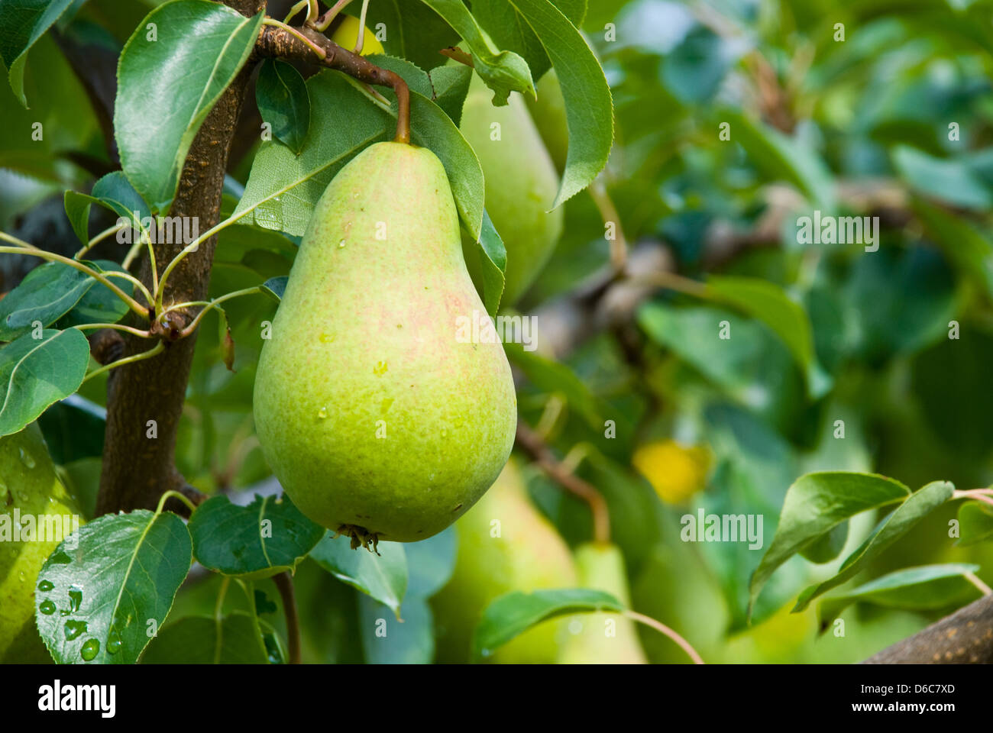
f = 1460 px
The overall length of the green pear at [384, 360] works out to 3.9 inches.
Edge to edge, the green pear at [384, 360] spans 2.4 inches.
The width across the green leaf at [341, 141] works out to 1.8 inches.
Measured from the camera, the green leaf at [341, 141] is 16.1 inches away.
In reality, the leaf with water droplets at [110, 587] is 1.4 inches wide.
